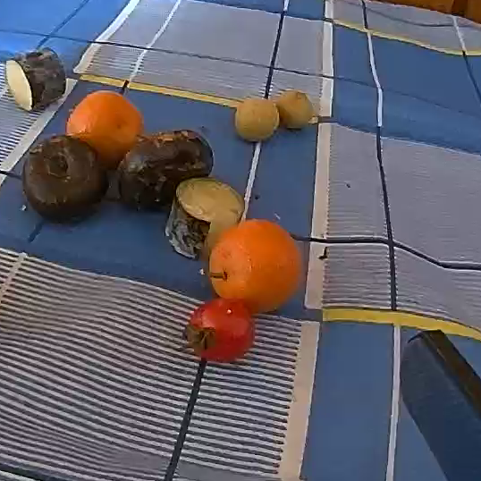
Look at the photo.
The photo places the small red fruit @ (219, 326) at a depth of 20 cm.
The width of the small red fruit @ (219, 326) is 3 cm.
